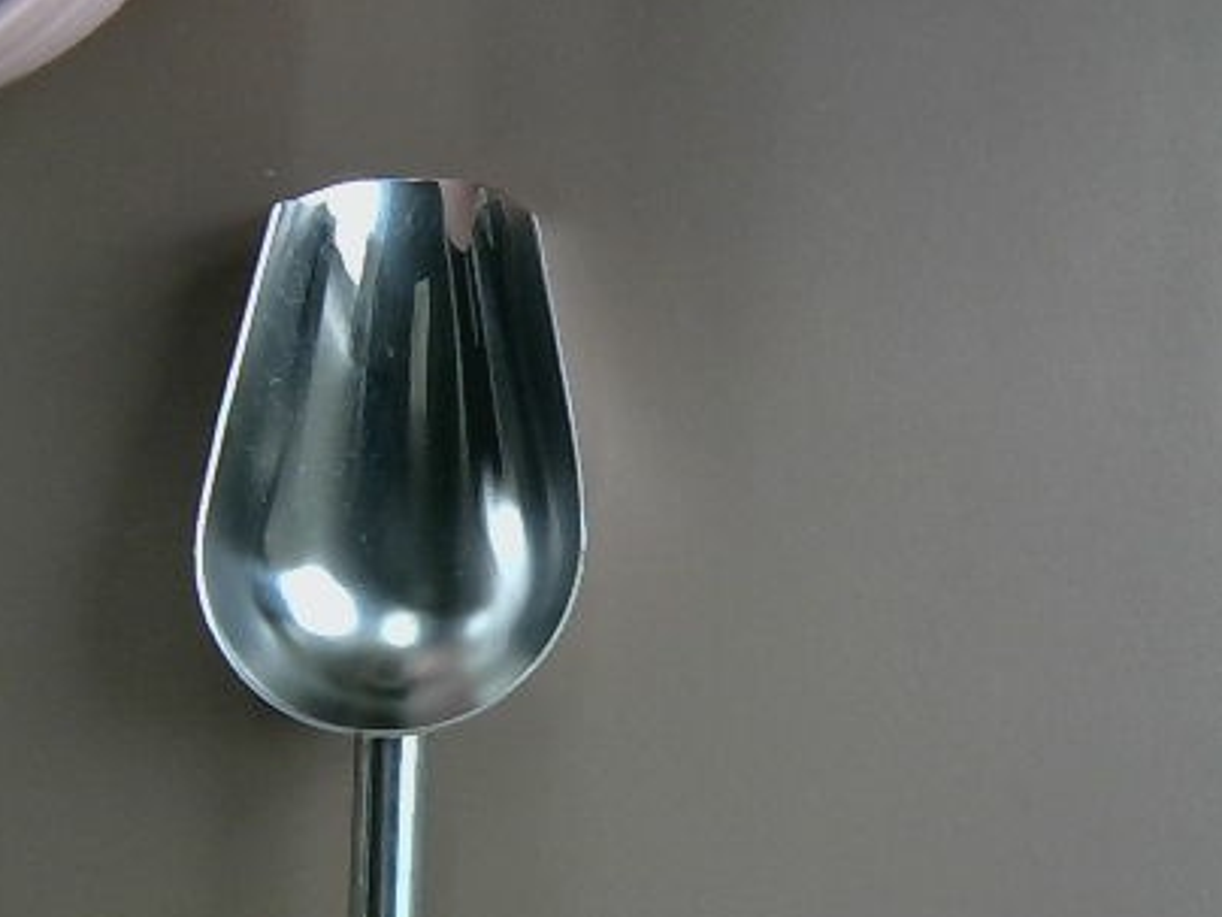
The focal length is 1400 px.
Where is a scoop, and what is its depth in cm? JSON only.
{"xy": [391, 497], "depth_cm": 37.5}
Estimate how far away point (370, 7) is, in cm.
38.0
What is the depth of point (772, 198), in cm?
38.2
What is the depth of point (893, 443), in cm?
38.7
